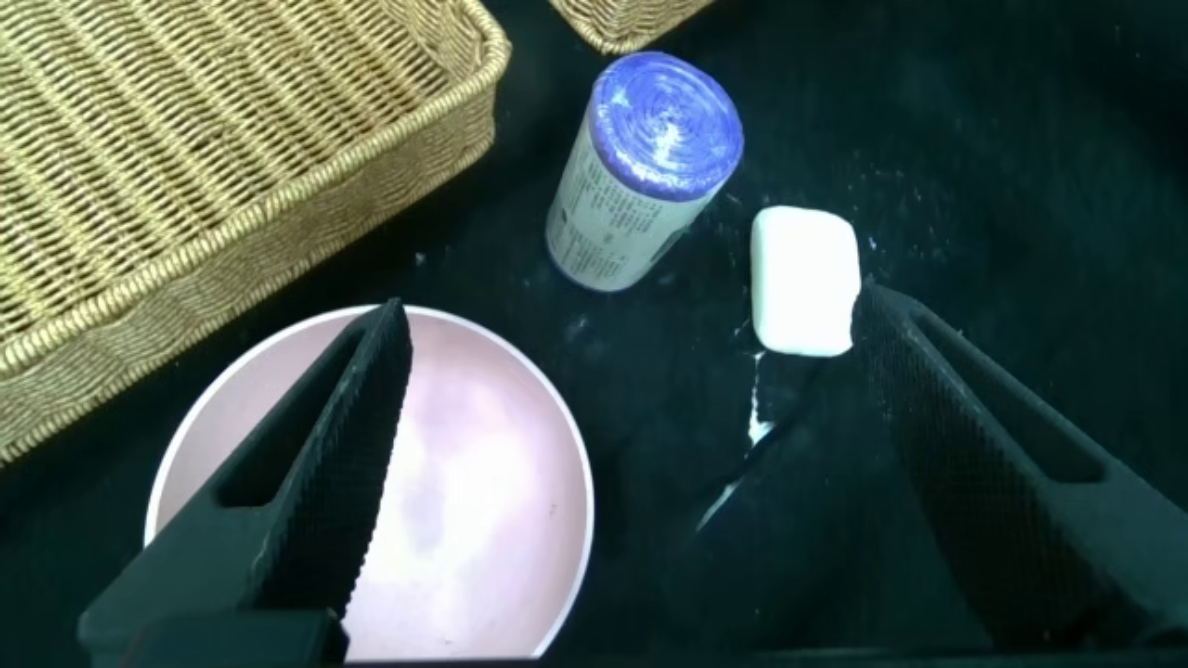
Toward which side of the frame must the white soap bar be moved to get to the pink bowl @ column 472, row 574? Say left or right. left
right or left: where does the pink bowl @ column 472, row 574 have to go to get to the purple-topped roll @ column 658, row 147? right
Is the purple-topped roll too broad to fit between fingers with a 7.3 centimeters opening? no
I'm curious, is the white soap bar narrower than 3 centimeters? no
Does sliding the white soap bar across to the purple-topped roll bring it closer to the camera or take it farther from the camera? closer
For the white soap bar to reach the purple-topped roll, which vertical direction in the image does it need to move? up
